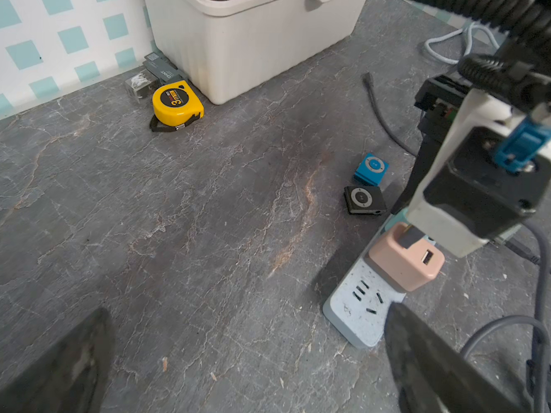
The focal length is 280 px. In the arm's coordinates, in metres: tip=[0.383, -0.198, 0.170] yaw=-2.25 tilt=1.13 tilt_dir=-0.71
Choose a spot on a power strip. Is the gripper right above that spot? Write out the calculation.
Power strip: pixel (362, 296)
Going straight down, the gripper lands at: (232, 366)
Gap right in the picture ≈ 0.107 m
Gap up in the picture ≈ 0.044 m
Picture right, in the arm's axes = (cos(yaw), sin(yaw)) = (cos(-2.25), sin(-2.25)) = (-0.628, -0.778)
Picture up, in the arm's axes = (-sin(yaw), cos(yaw)) = (0.778, -0.628)
Move = gap right * picture right + gap up * picture up = 0.107 * (-0.628, -0.778) + 0.044 * (0.778, -0.628) = (-0.033, -0.111) m
New position = tip + move = (0.383, -0.198) + (-0.033, -0.111) = (0.350, -0.309) m
Length of the move = sqrt((-0.033)^2 + (-0.111)^2) = 0.116 m
Lined up (within 0.02 m)? 0.116 >= 0.02, so no
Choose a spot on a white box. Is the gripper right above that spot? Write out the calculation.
White box: pixel (235, 41)
Going straight down, the gripper lands at: (232, 366)
Gap right in the picture ≈ -0.008 m
Gap up in the picture ≈ 0.274 m
Picture right, in the arm's axes = (cos(yaw), sin(yaw)) = (cos(-2.25), sin(-2.25)) = (-0.628, -0.778)
Picture up, in the arm's axes = (-sin(yaw), cos(yaw)) = (0.778, -0.628)
Move = gap right * picture right + gap up * picture up = -0.008 * (-0.628, -0.778) + 0.274 * (0.778, -0.628) = (0.218, -0.166) m
New position = tip + move = (0.383, -0.198) + (0.218, -0.166) = (0.601, -0.364) m
Length of the move = sqrt(0.218^2 + (-0.166)^2) = 0.274 m
Lined up (within 0.02 m)? 0.274 >= 0.02, so no
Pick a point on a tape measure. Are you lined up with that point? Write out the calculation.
Tape measure: pixel (177, 103)
Going straight down, the gripper lands at: (232, 366)
Gap right in the picture ≈ -0.076 m
Gap up in the picture ≈ 0.248 m
Picture right, in the arm's axes = (cos(yaw), sin(yaw)) = (cos(-2.25), sin(-2.25)) = (-0.628, -0.778)
Picture up, in the arm's axes = (-sin(yaw), cos(yaw)) = (0.778, -0.628)
Move = gap right * picture right + gap up * picture up = -0.076 * (-0.628, -0.778) + 0.248 * (0.778, -0.628) = (0.241, -0.097) m
New position = tip + move = (0.383, -0.198) + (0.241, -0.097) = (0.624, -0.295) m
Length of the move = sqrt(0.241^2 + (-0.097)^2) = 0.260 m
Lined up (within 0.02 m)? 0.260 >= 0.02, so no
